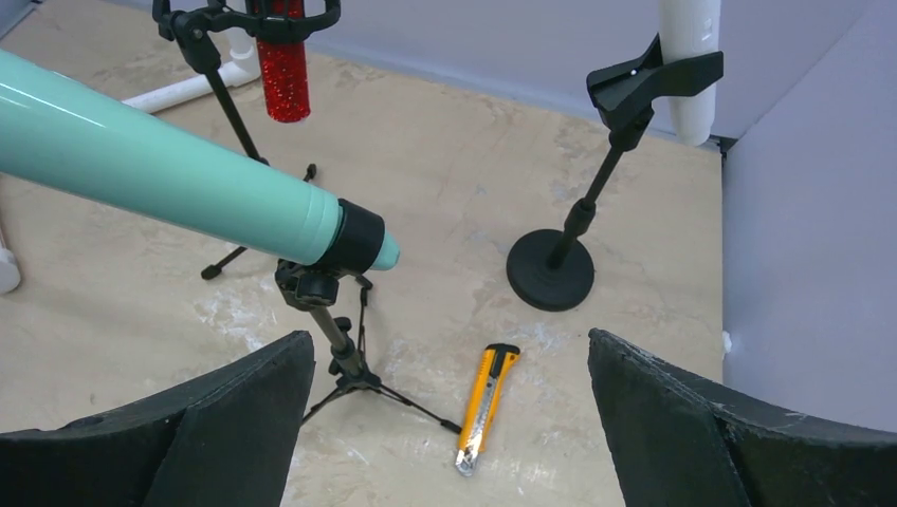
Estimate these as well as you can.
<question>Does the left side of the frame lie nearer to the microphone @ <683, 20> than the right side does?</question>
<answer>no</answer>
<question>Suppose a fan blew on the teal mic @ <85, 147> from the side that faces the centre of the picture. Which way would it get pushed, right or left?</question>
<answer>left</answer>
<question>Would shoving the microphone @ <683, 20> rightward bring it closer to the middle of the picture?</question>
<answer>no</answer>
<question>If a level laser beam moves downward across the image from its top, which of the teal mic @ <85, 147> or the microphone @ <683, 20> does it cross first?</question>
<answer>the microphone</answer>
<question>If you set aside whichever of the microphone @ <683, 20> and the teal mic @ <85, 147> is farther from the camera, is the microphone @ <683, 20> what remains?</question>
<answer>no</answer>
